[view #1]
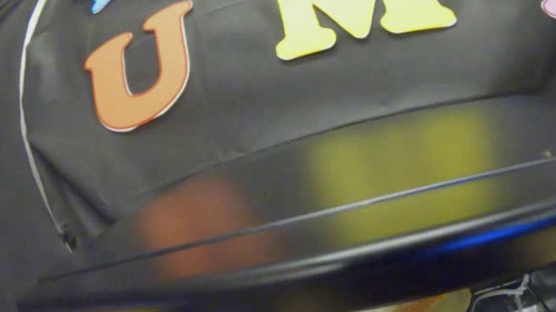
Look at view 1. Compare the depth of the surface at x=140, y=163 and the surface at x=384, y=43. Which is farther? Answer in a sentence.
Between the surface at x=140, y=163 and the surface at x=384, y=43, the greater distance from the camera belongs to the surface at x=140, y=163.
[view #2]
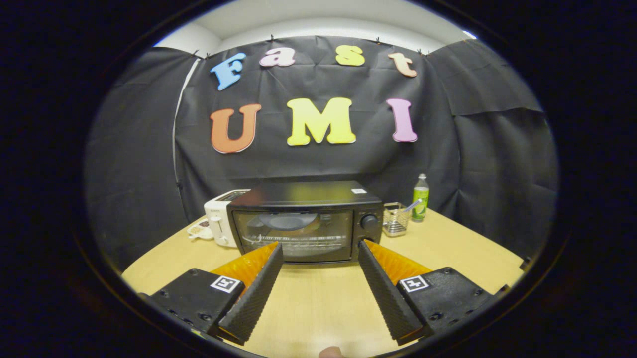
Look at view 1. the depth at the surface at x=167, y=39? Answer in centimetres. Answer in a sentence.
The z-distance from the camera to the surface at x=167, y=39 is 54.9 cm.
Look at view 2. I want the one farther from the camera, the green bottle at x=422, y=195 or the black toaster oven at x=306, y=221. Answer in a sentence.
Given the green bottle at x=422, y=195 and the black toaster oven at x=306, y=221, the farther one from the lens is the green bottle.
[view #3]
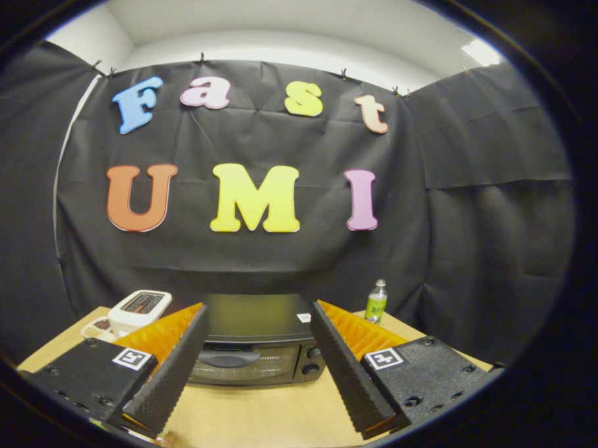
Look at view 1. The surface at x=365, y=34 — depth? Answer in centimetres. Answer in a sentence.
The range from the camera to the surface at x=365, y=34 is 47.5 cm.
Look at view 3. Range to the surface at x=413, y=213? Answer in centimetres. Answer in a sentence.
The surface at x=413, y=213 has a depth from the camera of 103.8 cm.
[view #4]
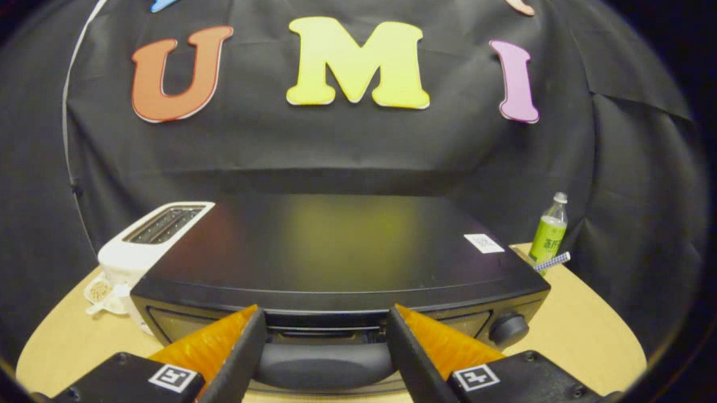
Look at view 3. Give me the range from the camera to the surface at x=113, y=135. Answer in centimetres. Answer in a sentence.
The distance from the camera to the surface at x=113, y=135 is 58.1 cm.
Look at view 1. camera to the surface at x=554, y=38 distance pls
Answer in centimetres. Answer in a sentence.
The estimated depth of the surface at x=554, y=38 from the camera is 37.2 cm.
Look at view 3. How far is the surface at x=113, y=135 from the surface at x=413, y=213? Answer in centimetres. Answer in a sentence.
As the crow flies, the surface at x=113, y=135 to the surface at x=413, y=213 is 155.6 cm.
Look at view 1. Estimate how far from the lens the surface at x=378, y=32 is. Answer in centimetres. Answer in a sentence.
The distance from the camera to the surface at x=378, y=32 is 47.1 cm.
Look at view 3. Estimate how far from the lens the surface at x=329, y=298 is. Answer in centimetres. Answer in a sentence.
Looking through the camera, the surface at x=329, y=298 is about 89.0 cm away.
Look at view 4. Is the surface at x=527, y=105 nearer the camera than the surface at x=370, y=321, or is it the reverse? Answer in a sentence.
In the comparison between the surface at x=527, y=105 and the surface at x=370, y=321, the closer to the camera is the surface at x=370, y=321.
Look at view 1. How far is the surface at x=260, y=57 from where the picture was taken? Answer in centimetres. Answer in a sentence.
From where the picture was taken, the surface at x=260, y=57 is about 51.7 cm away.
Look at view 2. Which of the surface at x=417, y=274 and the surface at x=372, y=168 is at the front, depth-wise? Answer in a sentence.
Of the surface at x=417, y=274 and the surface at x=372, y=168, the shallower in depth is the surface at x=417, y=274.
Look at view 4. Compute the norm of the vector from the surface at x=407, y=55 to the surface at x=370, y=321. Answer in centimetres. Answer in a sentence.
The distance from the surface at x=407, y=55 to the surface at x=370, y=321 is 70.2 cm.
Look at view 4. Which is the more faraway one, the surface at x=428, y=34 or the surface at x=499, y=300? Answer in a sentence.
When the surface at x=428, y=34 and the surface at x=499, y=300 are compared by camera distance, the farther is the surface at x=428, y=34.
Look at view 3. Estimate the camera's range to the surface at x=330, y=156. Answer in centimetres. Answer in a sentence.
The camera is separated from the surface at x=330, y=156 by 90.8 cm.
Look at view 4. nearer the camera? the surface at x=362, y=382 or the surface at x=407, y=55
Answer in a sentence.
From the camera's viewpoint, the closer of the surface at x=362, y=382 and the surface at x=407, y=55 is the surface at x=362, y=382.
